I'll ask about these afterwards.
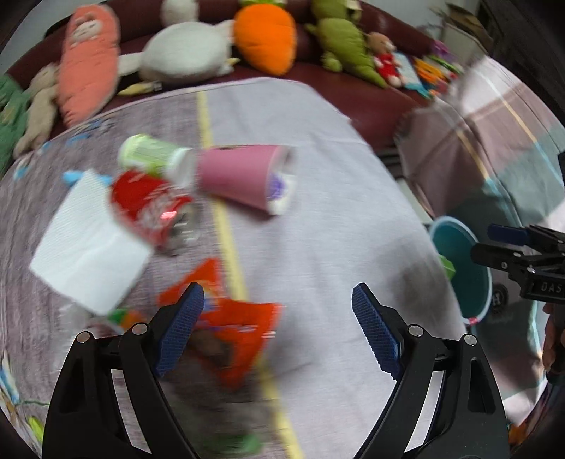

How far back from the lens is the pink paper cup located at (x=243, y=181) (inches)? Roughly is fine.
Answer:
8
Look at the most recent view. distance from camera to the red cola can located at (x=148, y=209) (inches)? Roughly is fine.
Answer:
6
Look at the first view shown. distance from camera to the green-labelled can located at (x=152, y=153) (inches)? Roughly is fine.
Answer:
8
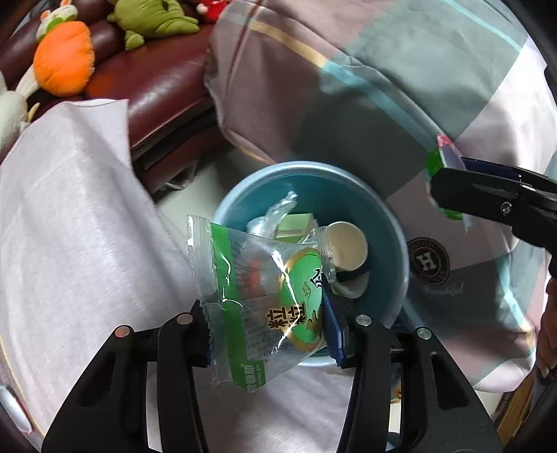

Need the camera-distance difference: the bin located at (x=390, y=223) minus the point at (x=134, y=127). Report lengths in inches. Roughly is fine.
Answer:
-4
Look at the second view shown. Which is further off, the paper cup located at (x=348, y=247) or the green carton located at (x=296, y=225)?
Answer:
green carton
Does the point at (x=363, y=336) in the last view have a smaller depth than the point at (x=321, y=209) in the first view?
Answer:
yep
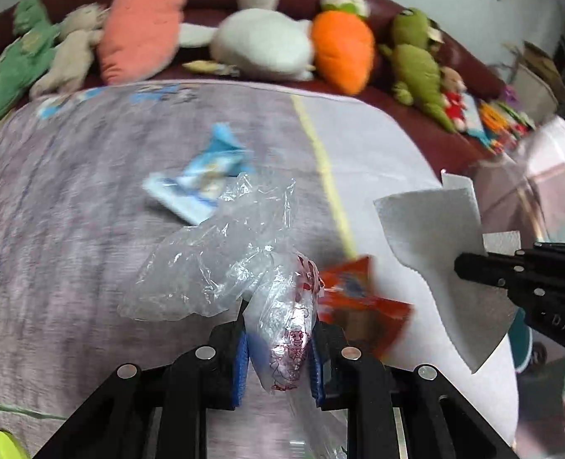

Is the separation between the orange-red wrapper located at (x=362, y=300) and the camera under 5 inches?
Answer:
nope
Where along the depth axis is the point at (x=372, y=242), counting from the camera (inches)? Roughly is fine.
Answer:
11
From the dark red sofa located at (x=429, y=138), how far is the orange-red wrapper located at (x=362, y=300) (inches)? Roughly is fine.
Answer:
30
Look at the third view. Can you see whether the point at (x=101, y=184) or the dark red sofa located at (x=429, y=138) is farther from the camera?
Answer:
dark red sofa located at (x=429, y=138)
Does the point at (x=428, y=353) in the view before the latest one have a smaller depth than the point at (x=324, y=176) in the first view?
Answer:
yep
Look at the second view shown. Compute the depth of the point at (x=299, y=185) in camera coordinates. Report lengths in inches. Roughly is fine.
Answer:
11
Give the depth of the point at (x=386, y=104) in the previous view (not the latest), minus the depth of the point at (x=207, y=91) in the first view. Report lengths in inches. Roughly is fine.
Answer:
-8
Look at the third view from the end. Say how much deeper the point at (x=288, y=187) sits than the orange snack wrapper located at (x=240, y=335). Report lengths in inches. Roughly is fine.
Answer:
5
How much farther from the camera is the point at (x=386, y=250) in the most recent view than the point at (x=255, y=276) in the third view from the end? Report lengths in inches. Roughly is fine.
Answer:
3
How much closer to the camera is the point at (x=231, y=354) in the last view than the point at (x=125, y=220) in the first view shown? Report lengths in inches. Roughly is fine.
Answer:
4
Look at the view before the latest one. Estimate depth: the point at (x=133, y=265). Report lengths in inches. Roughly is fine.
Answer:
5
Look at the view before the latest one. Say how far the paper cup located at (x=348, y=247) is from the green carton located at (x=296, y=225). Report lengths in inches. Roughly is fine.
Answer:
4
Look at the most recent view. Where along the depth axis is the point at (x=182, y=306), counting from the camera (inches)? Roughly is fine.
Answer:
5
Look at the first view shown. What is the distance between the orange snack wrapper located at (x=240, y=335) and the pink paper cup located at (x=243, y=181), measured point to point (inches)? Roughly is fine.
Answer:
5
